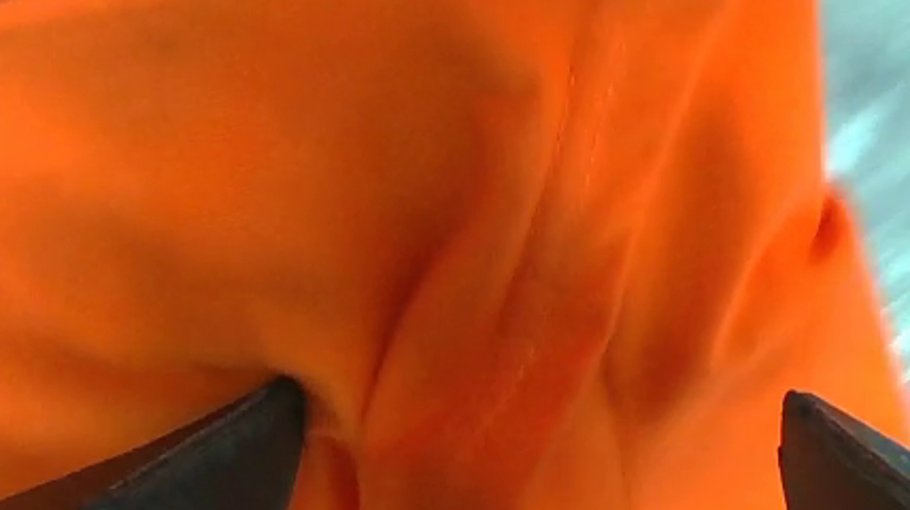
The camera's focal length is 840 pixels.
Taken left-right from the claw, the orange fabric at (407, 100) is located 2.0 centimetres left.
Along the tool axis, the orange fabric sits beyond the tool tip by 2.7 centimetres.
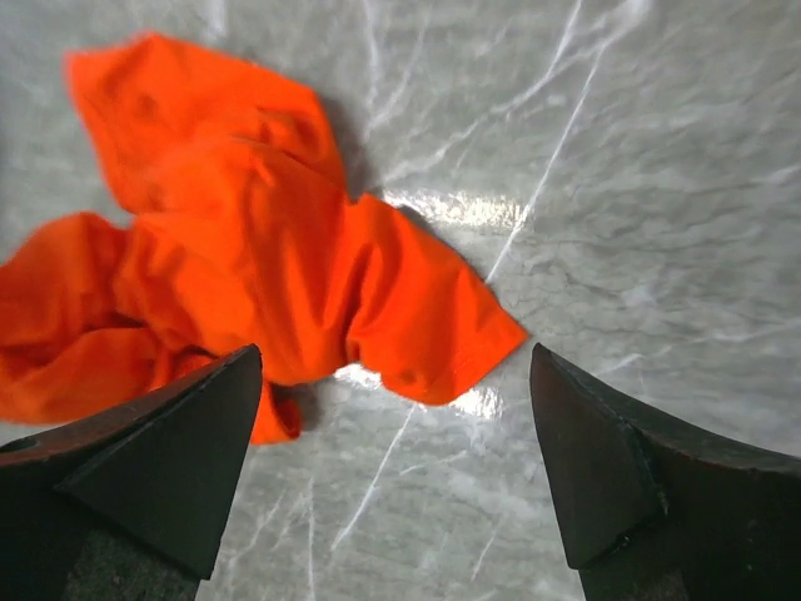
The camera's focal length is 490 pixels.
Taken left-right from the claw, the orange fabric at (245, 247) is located 7.6 centimetres left.
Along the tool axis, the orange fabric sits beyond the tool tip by 9.1 centimetres.
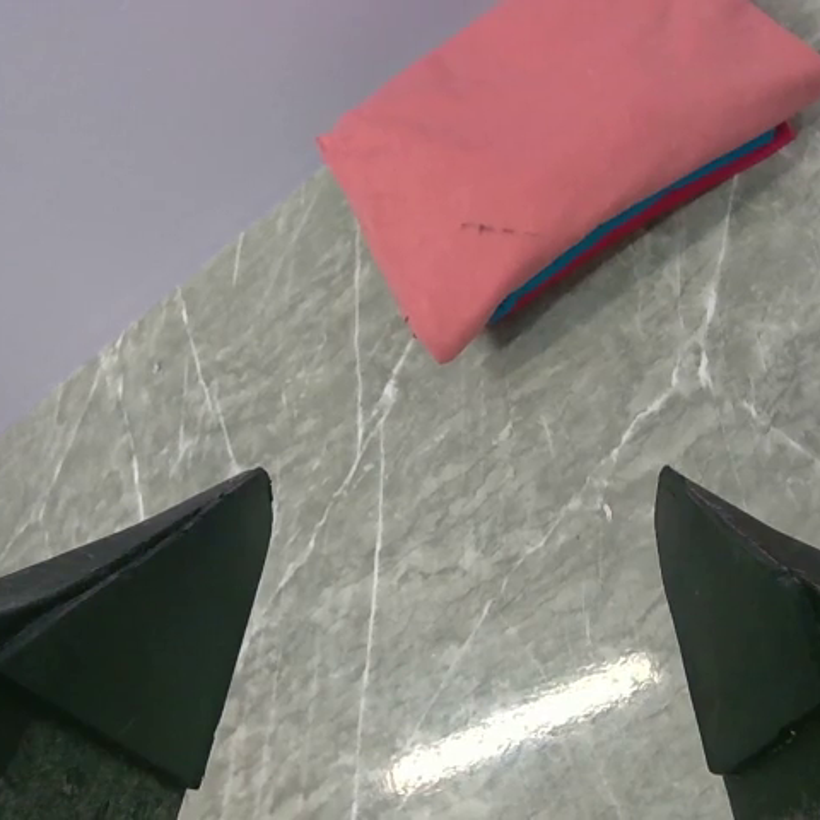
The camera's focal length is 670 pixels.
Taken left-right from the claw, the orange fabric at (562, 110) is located 4.8 centimetres right.
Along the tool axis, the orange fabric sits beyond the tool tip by 29.2 centimetres.
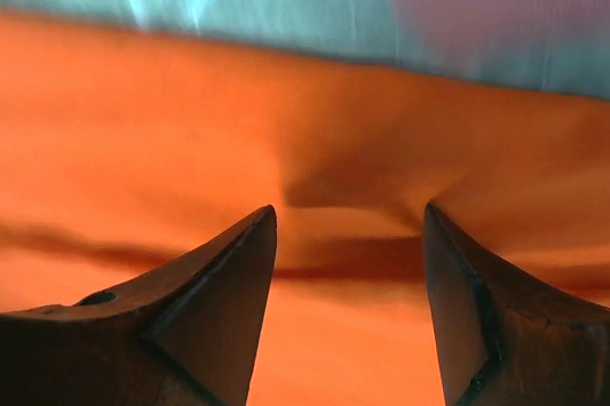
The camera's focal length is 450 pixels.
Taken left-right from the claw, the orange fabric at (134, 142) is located 7.6 centimetres left.
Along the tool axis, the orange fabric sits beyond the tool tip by 2.5 centimetres.
